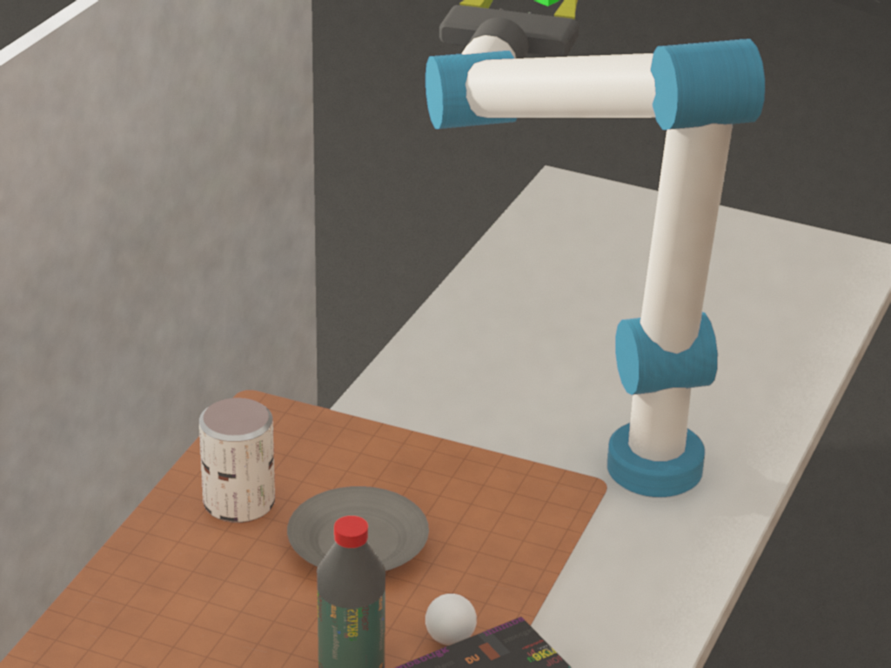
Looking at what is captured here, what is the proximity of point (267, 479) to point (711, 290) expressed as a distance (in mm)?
689

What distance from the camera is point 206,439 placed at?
2.057m

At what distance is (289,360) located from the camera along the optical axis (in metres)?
3.043

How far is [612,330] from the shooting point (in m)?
2.433

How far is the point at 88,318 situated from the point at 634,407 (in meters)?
0.710

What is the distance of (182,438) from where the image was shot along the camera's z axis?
2.777 m

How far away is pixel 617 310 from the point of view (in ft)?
8.106

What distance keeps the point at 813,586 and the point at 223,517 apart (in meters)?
1.244

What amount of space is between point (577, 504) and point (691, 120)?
46.1cm

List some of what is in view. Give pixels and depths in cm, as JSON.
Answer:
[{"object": "bottle", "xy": [351, 600], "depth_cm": 183.4}, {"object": "ball", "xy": [451, 618], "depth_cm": 192.3}]

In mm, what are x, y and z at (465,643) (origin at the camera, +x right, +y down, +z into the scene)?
(19, 286, 1899)

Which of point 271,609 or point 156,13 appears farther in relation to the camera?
point 156,13

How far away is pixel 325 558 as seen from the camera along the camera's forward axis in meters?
1.845

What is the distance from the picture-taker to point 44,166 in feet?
7.522

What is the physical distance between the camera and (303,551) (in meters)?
2.042

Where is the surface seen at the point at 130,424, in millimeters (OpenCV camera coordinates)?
(-403, 115, 2630)

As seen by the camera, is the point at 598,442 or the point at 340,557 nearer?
the point at 340,557

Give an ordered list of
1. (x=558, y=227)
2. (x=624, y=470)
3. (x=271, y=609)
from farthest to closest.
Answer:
(x=558, y=227) > (x=624, y=470) > (x=271, y=609)
